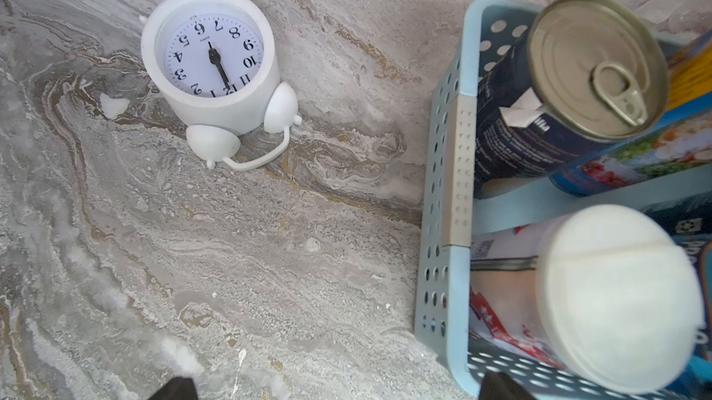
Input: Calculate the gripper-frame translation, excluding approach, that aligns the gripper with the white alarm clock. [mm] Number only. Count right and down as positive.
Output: [-90, -84]
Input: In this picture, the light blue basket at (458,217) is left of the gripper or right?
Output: right
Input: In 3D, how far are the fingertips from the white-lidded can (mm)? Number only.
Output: 96
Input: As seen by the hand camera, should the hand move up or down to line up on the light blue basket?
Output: up
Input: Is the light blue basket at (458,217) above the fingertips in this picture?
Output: yes
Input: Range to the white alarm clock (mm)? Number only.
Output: 210
